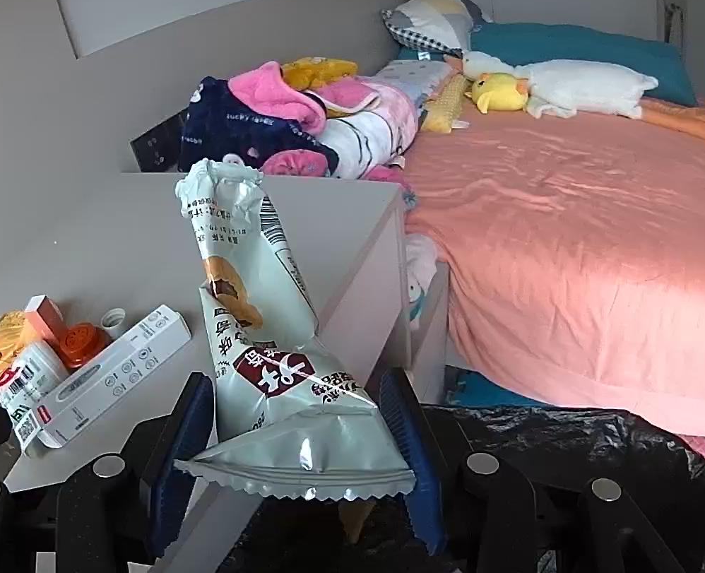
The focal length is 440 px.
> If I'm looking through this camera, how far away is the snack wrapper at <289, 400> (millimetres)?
The snack wrapper at <289, 400> sits about 97 mm away.
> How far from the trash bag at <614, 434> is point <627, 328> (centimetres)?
56.5 cm or so.
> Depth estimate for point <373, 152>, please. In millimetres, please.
About 885 mm.
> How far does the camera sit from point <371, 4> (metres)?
1.473 m from the camera.
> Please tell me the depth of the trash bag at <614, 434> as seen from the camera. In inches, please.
Roughly 12.0 in from the viewpoint.
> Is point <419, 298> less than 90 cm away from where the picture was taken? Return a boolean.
true
